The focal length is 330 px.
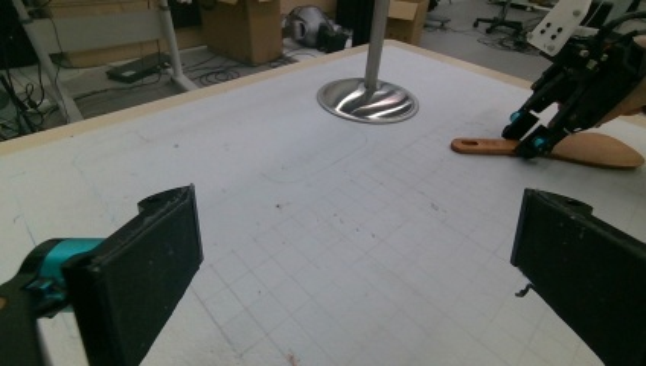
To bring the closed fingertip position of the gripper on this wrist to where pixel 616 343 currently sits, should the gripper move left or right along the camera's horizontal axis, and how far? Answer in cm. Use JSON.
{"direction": "right", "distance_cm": 4.7}

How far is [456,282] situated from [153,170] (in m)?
0.30

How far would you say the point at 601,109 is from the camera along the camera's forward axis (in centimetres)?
32.8

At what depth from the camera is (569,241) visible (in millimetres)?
74

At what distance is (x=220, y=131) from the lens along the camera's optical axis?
1.329 ft

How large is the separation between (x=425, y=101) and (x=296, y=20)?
237.8 centimetres

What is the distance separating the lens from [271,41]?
2350 millimetres

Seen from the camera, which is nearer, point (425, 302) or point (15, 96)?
point (425, 302)

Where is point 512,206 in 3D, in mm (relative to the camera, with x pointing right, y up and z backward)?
(185, -23, -322)

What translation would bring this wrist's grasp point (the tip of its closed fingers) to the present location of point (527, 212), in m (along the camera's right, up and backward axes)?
(0.045, -0.001, 0.025)

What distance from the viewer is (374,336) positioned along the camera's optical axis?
216 mm

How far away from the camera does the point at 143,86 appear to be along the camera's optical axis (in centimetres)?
202.0

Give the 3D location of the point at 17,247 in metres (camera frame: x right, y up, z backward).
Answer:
(-0.240, -0.051, -0.257)

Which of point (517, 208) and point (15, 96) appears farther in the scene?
point (15, 96)

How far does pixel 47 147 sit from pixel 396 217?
1.261 feet

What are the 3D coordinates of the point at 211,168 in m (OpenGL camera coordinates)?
(-0.118, 0.015, -0.347)

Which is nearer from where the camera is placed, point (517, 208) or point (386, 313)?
point (386, 313)

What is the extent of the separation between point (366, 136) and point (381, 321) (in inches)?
9.51

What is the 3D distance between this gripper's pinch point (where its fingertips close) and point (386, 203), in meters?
0.21

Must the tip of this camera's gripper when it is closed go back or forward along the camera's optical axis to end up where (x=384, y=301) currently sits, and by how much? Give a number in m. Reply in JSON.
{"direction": "forward", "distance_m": 0.123}

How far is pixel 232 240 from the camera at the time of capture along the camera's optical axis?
273 millimetres

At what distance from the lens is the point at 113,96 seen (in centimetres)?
188.3

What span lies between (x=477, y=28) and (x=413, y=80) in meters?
3.61

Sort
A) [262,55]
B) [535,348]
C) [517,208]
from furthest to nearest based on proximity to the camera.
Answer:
[262,55] → [517,208] → [535,348]

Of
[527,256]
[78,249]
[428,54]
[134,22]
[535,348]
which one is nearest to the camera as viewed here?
[78,249]

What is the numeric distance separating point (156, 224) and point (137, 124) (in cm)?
40.3

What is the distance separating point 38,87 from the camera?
72.63 inches
